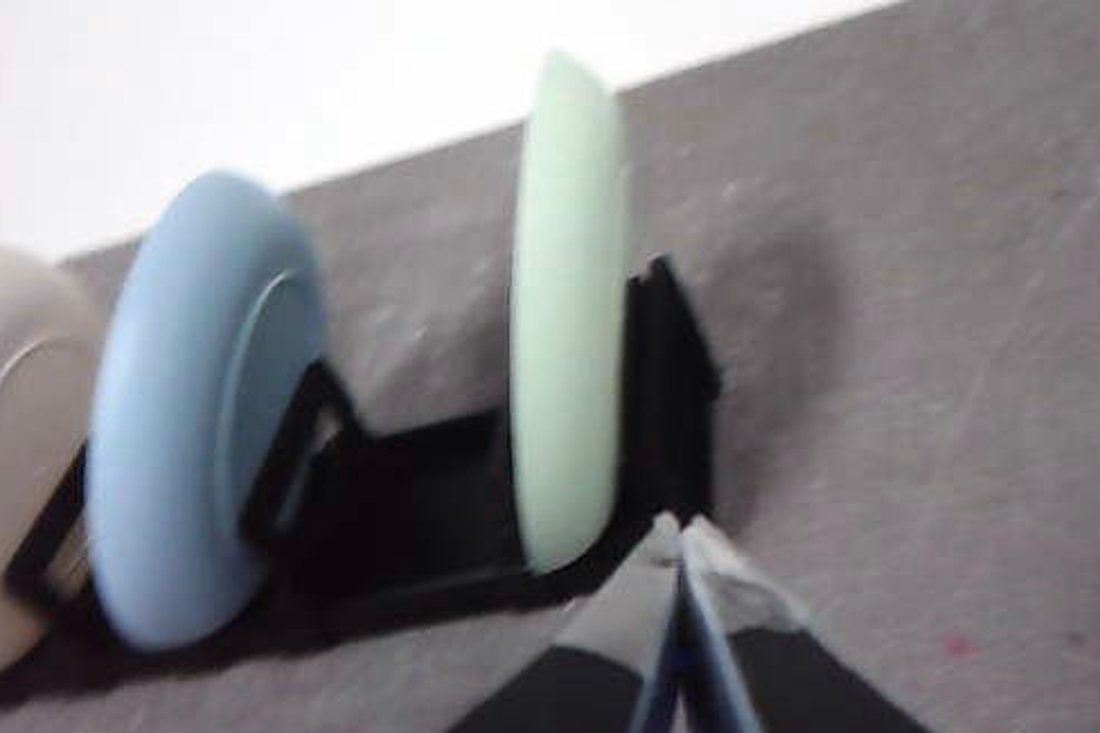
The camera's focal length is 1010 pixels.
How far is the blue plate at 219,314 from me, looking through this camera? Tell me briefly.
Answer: Looks like 36.0 cm.
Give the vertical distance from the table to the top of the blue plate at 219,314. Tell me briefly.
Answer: It reaches 18.1 cm.
